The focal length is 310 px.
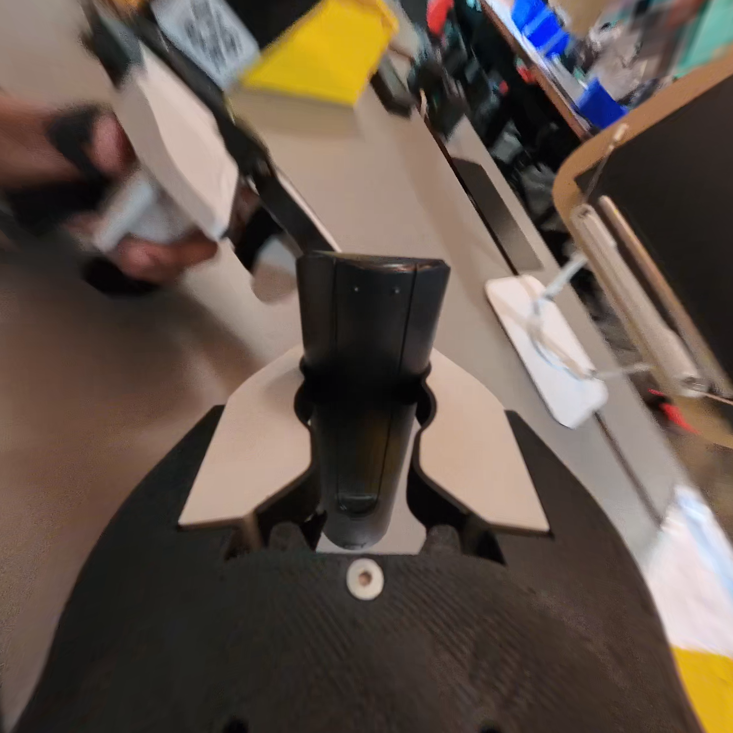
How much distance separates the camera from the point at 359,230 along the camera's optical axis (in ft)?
1.171

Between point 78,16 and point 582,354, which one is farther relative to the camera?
point 582,354

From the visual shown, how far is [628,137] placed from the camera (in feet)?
0.997

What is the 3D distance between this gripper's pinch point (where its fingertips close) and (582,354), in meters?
0.488

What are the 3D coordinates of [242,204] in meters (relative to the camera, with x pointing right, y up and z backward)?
(-0.074, 0.096, -0.183)

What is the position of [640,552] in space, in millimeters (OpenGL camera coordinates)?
(335, -228, -376)

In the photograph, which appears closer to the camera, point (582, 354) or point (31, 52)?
point (31, 52)

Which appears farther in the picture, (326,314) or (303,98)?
(303,98)

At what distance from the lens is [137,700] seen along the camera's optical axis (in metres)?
0.038

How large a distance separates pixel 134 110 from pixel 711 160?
42.5 cm

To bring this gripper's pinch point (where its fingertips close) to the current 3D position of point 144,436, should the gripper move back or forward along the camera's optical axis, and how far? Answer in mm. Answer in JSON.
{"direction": "forward", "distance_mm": 40}

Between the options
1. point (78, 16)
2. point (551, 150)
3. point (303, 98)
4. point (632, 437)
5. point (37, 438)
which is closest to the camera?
point (37, 438)

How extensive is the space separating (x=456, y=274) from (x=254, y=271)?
30.3 cm

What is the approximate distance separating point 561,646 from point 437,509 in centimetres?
3.0

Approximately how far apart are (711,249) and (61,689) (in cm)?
43.7

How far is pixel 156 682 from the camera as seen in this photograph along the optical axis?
0.131 ft

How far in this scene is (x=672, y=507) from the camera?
1.493ft

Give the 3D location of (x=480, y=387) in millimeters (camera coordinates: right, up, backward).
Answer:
(38, -7, -103)

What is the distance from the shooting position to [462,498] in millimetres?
68

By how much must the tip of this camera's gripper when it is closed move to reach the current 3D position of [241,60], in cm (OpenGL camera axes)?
(-6.7, 15.8, -2.1)

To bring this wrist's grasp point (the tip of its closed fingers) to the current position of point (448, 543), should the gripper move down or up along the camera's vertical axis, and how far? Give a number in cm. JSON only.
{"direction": "down", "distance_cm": 4.1}

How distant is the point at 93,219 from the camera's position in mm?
158

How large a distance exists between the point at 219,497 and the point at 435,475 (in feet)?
0.159

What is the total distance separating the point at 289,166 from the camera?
34.3cm

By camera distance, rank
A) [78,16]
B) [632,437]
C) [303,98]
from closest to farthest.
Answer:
1. [78,16]
2. [303,98]
3. [632,437]

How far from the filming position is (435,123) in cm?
56.7

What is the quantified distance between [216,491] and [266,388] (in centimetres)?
3.8
